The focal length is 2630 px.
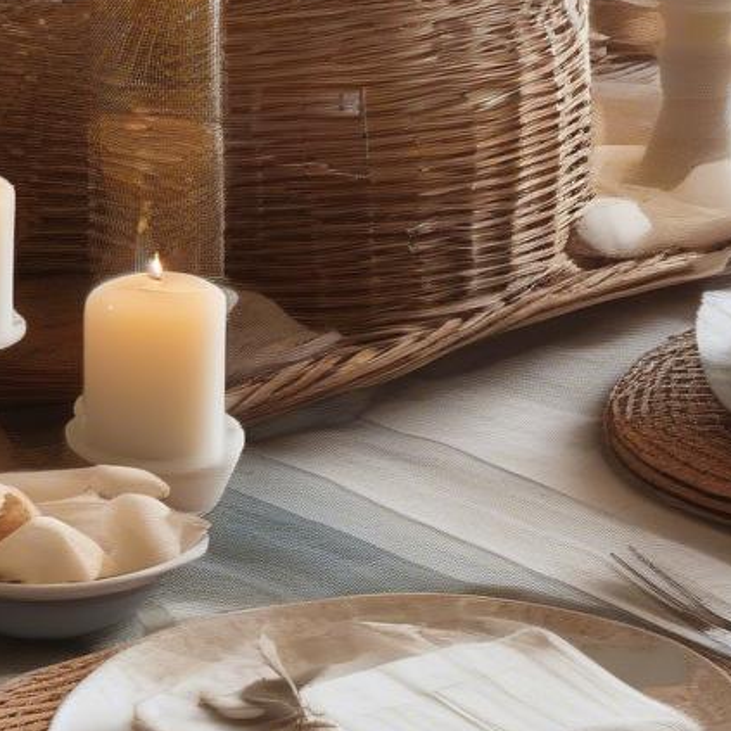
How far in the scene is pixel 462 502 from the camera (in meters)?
1.07

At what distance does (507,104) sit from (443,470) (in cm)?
18

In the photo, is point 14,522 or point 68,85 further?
point 68,85

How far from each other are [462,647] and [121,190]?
1.09 feet

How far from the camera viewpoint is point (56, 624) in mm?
920

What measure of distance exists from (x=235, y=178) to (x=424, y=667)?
0.39 meters

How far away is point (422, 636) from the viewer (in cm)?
85

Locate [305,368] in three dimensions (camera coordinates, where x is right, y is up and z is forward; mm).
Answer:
(-26, -1, 1124)

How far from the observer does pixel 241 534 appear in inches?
40.6

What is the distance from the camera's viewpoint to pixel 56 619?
0.92 meters

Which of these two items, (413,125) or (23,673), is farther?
(413,125)

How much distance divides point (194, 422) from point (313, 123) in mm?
196

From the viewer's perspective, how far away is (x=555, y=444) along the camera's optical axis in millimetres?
1139

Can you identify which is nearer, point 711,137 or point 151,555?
point 151,555

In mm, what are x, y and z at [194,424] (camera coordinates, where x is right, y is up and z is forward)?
(-65, -22, 998)

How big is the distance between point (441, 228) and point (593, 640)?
1.19 ft

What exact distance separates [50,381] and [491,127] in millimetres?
229

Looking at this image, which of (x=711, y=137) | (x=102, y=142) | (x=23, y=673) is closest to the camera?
(x=23, y=673)

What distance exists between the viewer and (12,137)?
1.19 meters

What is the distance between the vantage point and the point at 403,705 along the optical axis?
79cm

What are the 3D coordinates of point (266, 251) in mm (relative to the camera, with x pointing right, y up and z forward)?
(-44, 51, 1163)

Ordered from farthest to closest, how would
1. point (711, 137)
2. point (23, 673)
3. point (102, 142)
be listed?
1. point (711, 137)
2. point (102, 142)
3. point (23, 673)

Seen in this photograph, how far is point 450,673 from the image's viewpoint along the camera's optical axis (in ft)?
2.65
